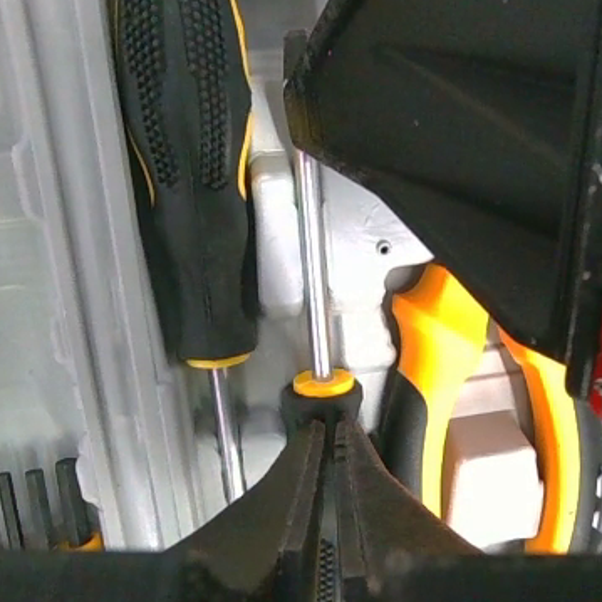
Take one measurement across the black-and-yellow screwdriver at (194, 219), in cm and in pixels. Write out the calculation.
Physical size ≈ 2.1 cm
Opposite edges: (139, 226), (246, 214)
Size in the image = sqrt((246 - 139)^2 + (226 - 214)^2) = 108 px
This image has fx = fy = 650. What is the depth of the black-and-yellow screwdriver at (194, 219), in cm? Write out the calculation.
Distance = focal length * physical size / size in the image = 650 * 2.1 / 108 = 12.6 cm
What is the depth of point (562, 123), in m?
0.07
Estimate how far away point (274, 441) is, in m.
0.16
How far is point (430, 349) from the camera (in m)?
0.15
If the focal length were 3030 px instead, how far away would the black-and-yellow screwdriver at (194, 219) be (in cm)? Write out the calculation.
Distance = focal length * physical size / size in the image = 3030 * 2.1 / 108 = 58.9 cm
